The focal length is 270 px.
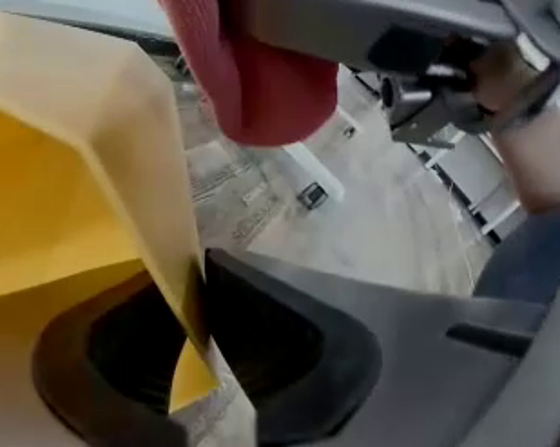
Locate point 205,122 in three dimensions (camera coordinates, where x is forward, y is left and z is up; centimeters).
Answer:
(56.2, 15.9, 22.0)

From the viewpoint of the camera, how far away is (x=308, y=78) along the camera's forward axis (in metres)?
0.111

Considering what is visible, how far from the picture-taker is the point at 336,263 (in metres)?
0.610

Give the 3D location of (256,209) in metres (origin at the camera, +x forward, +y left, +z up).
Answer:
(0.521, 0.042, 0.026)

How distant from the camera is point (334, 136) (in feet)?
4.045

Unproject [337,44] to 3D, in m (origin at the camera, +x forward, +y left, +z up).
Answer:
(0.078, -0.022, 0.056)

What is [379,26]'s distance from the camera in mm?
70

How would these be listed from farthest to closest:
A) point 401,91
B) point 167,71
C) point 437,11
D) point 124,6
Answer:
point 167,71
point 124,6
point 401,91
point 437,11

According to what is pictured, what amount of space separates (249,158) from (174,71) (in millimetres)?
309

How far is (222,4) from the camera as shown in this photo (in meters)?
0.066

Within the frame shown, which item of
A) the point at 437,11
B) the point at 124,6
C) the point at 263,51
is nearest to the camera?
the point at 437,11

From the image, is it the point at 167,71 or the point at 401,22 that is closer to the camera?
the point at 401,22

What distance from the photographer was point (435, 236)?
4.802 ft

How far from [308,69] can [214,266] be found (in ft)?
0.291

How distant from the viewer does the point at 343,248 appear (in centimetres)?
67.1

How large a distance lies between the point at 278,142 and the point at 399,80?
74 mm

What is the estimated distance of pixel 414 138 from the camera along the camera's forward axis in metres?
0.167

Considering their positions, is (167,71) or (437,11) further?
(167,71)

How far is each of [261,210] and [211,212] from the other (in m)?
0.124

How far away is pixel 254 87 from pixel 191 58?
3.2 centimetres

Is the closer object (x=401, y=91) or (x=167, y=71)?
(x=401, y=91)

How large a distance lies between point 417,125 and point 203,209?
1.098 ft

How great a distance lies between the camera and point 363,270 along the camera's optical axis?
680mm
